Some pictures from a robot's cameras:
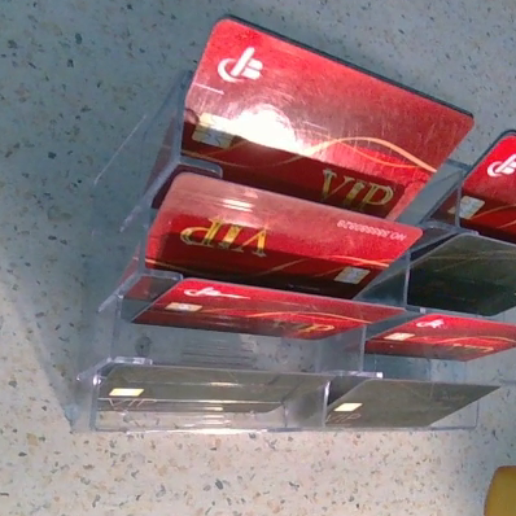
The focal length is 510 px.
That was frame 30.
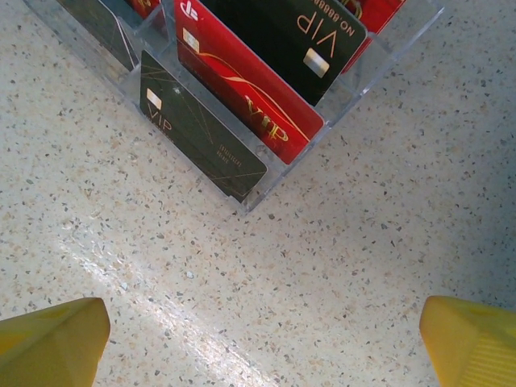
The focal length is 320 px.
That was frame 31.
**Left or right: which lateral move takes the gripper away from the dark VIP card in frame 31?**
right

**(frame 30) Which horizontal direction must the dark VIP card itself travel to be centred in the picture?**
left

